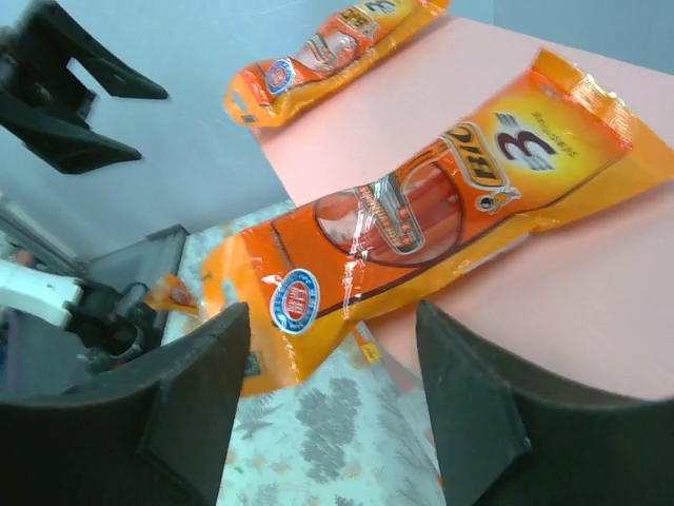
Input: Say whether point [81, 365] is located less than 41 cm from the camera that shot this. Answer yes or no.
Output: no
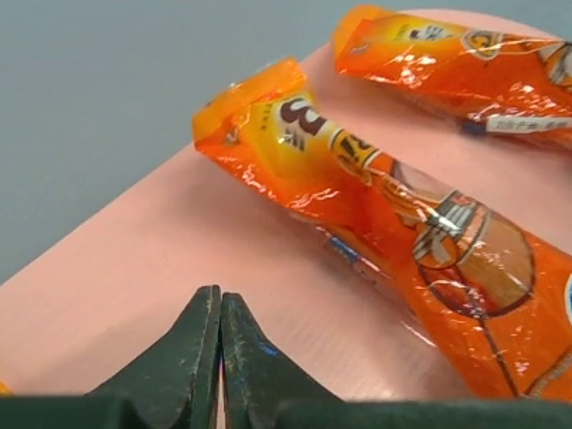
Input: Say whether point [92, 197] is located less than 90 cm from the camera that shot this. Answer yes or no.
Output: yes
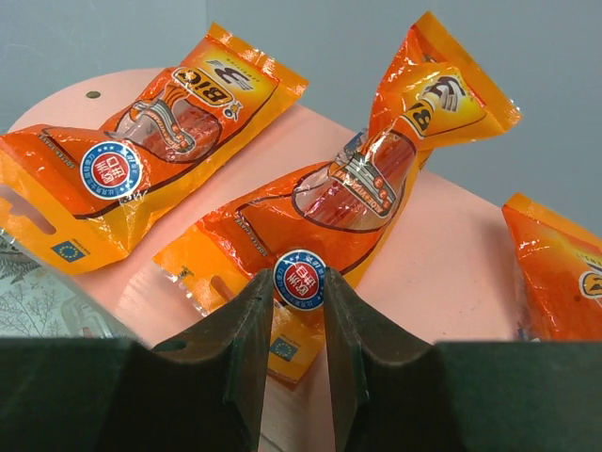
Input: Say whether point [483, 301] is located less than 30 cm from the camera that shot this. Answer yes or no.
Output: yes
